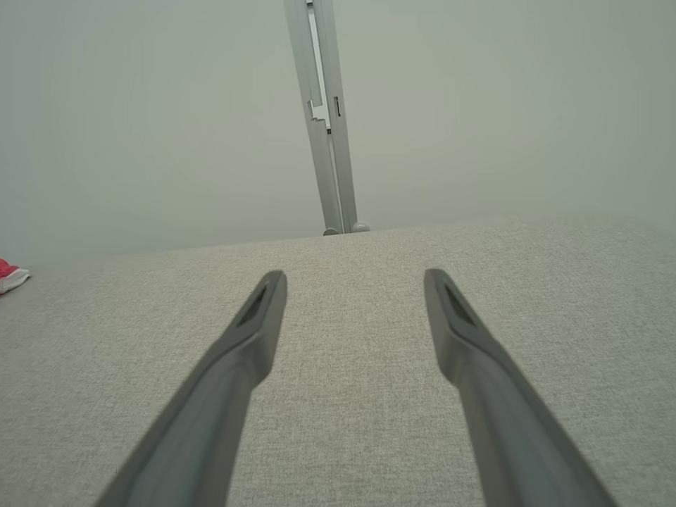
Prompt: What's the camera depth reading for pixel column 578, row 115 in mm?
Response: around 631 millimetres

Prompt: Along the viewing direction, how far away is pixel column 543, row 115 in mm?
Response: around 636 millimetres

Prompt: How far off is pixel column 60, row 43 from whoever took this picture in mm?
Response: around 621 millimetres

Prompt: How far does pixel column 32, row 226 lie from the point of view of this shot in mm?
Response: around 831 millimetres

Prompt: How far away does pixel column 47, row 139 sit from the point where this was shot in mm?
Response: around 719 millimetres

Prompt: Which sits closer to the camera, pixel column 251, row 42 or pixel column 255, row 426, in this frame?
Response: pixel column 255, row 426

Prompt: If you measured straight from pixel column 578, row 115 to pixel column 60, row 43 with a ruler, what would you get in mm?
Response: around 975 millimetres

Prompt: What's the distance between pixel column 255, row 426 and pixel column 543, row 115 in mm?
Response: around 707 millimetres

